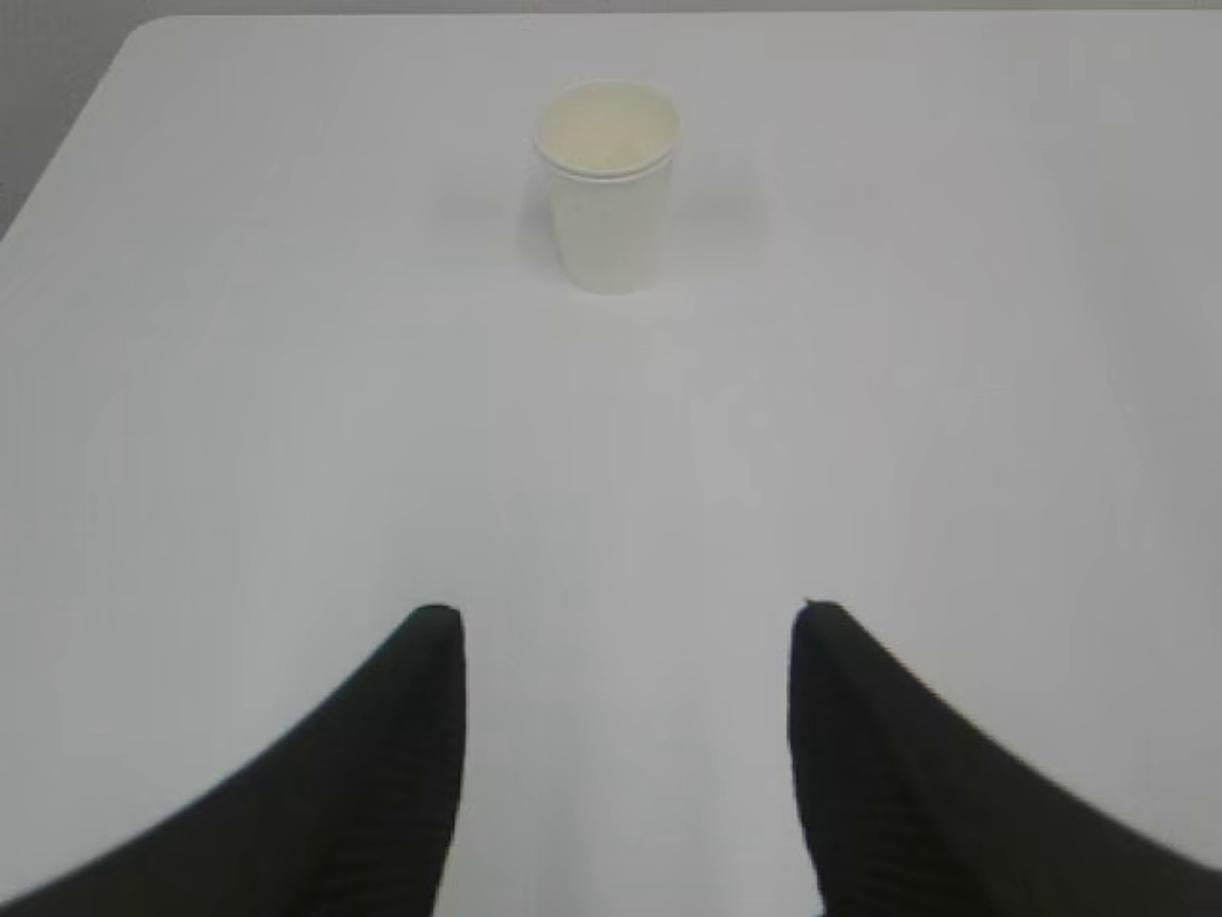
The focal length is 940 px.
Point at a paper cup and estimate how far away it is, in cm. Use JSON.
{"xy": [604, 138], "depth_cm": 47.0}
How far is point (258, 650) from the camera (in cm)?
36.9
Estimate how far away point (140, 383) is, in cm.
45.5
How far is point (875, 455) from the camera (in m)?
0.425
